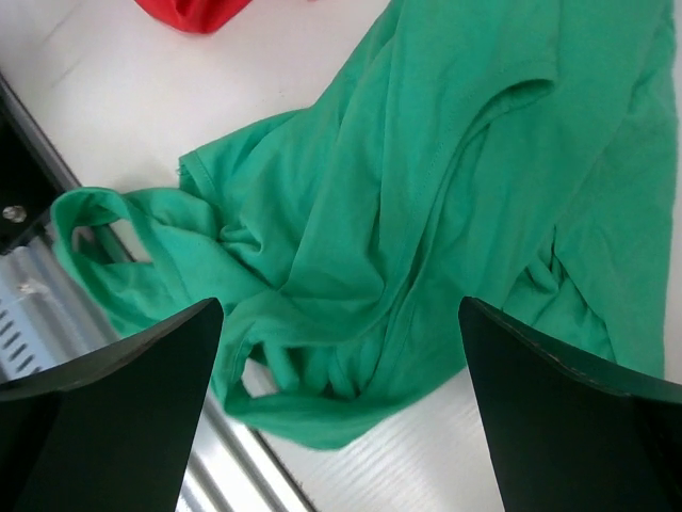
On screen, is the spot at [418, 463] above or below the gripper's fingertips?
The spot at [418, 463] appears below the gripper's fingertips in the shot.
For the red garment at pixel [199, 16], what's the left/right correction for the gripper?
0.102 meters to the left.
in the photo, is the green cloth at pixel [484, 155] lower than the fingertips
No.
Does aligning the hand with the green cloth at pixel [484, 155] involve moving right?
Yes
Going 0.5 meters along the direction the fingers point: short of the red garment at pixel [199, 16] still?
No
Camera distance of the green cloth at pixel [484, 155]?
I'd say 0.217 meters.
